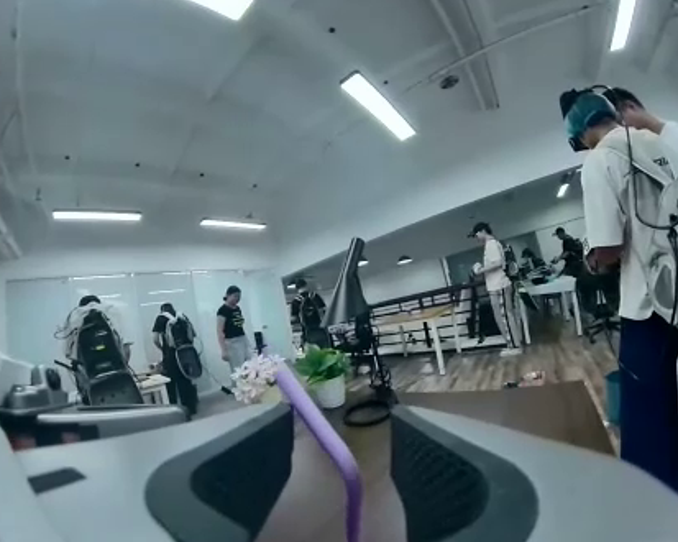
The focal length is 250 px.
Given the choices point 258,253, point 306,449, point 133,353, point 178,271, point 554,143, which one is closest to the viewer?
point 306,449

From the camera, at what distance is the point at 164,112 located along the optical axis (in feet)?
7.891

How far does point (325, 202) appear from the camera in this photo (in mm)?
4768

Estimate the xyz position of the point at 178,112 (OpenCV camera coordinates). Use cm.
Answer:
(-195.0, -196.2, 248.0)

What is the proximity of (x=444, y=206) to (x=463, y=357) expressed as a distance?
2.176 m

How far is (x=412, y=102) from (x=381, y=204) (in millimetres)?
1653

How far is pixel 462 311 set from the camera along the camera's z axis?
13.882 ft

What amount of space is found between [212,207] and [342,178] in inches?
104.06

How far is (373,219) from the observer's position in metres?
4.225

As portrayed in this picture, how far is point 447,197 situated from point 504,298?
5.496ft

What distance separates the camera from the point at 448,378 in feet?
7.776

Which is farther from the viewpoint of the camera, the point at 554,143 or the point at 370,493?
the point at 554,143

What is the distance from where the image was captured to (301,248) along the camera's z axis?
527.1cm

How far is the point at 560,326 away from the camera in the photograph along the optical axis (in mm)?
2761

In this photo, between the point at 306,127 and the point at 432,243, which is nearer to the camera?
the point at 306,127

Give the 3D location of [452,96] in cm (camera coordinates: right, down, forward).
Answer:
(148.8, -236.5, 280.7)

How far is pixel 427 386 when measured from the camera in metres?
2.328

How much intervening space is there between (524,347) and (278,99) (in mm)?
4293

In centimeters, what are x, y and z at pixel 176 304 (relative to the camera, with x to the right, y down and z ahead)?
(-295.1, 57.0, 402.0)

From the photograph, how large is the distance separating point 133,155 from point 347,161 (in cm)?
342.5

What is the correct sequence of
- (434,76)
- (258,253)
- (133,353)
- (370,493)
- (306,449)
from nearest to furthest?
(370,493), (306,449), (434,76), (133,353), (258,253)

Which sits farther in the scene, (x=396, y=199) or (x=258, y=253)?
(x=258, y=253)

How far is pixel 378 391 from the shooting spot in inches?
27.72
